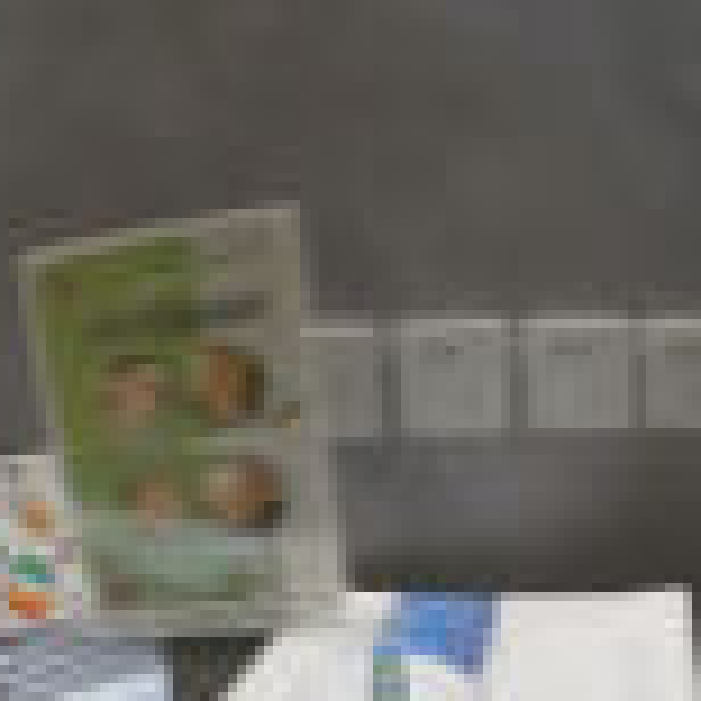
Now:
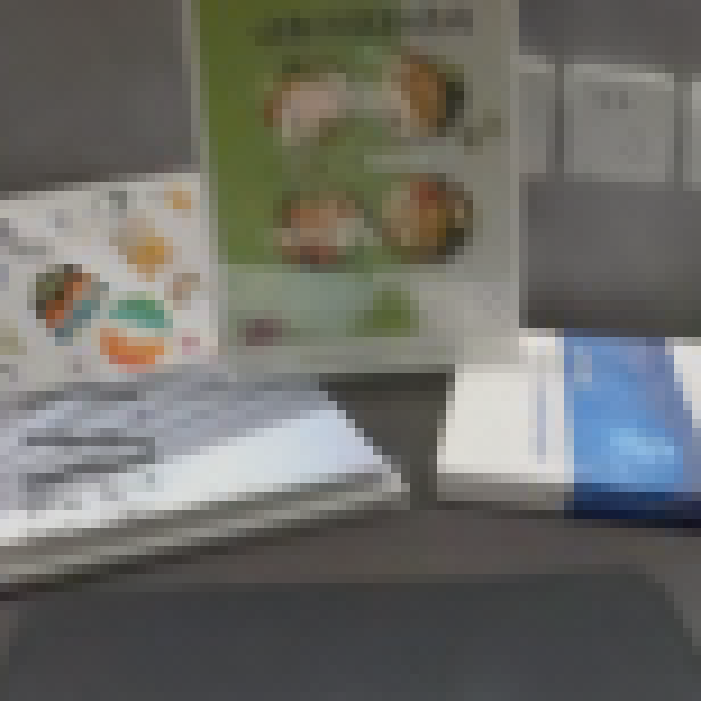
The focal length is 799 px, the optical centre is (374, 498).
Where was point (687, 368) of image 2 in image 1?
[509, 624]
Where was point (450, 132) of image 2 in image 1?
[256, 415]
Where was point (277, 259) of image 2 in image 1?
[126, 533]
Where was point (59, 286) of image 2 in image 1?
out of view
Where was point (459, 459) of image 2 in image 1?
out of view
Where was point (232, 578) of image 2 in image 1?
out of view
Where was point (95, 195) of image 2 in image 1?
out of view
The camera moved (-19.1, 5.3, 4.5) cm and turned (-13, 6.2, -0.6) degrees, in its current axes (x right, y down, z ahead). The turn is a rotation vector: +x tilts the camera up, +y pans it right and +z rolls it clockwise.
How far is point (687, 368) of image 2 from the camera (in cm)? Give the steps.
In image 1: (509, 624)
Lens distortion: too large to triangulate
Depth ≈ 53.9 cm
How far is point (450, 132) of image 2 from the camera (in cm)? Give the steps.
In image 1: (256, 415)
Lens distortion: too large to triangulate
Depth ≈ 48.0 cm
